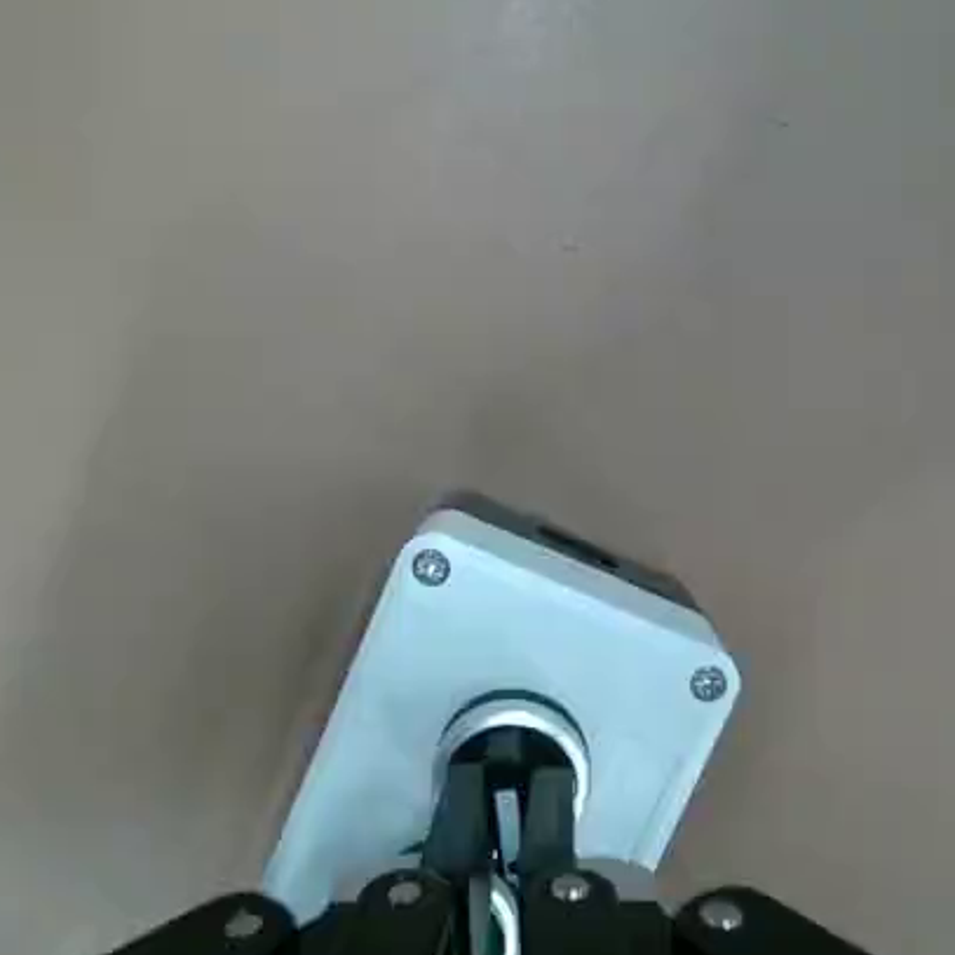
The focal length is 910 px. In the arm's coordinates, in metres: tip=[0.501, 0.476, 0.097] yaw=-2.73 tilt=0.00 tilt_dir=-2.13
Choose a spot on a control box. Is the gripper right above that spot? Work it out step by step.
Control box: pixel (611, 667)
Spot straight below the gripper: (534, 660)
Gap right in the image ~ 0.018 m
Gap up in the image ~ 0.018 m
Image right, in the arm's axes = (cos(yaw), sin(yaw)) = (cos(-2.73), sin(-2.73)) = (-0.916, -0.400)
Image up, in the arm's axes = (-sin(yaw), cos(yaw)) = (0.400, -0.916)
Move = gap right * image right + gap up * image up = 0.018 * (-0.916, -0.400) + 0.018 * (0.400, -0.916) = (-0.009, -0.024) m
Target = tip + move = (0.501, 0.476) + (-0.009, -0.024) = (0.492, 0.452) m
Distance to move = sqrt((-0.009)**2 + (-0.024)**2) = 0.026 m
Lined up (within 0.02 m)? 0.026 >= 0.02, so no
